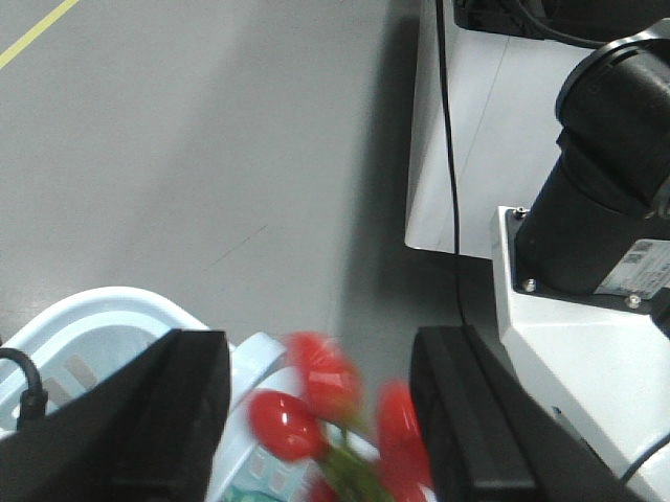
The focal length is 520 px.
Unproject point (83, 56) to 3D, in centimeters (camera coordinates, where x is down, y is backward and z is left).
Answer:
(-68.7, -205.5, 93.7)

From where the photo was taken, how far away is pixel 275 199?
1.527 m

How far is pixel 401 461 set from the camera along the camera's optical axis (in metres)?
0.210

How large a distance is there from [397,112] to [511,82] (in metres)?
1.167

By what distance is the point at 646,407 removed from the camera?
37.0 cm

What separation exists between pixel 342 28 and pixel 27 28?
1346 millimetres

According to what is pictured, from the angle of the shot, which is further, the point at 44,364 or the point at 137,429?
the point at 44,364

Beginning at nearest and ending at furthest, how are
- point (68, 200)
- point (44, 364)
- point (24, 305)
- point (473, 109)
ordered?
point (44, 364) → point (473, 109) → point (24, 305) → point (68, 200)

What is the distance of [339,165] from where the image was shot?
1628 mm

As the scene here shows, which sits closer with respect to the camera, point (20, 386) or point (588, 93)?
point (20, 386)

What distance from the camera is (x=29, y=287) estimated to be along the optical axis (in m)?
1.328

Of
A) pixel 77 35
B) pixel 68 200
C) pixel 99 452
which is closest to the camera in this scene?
pixel 99 452

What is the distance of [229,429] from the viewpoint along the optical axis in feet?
0.991

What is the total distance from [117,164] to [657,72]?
5.113 feet

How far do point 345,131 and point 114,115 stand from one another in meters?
0.804

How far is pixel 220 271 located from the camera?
53.11 inches

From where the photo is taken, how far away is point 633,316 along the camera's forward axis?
462 millimetres

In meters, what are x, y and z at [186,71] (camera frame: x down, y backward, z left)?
(-0.610, -1.987, 0.513)

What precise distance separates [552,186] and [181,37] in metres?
2.022

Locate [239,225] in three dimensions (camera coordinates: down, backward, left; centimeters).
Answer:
(-1.4, -145.5, 23.0)

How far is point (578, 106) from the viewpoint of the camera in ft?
1.225

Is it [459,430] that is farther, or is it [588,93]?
[588,93]

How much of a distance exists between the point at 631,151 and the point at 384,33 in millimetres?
2033
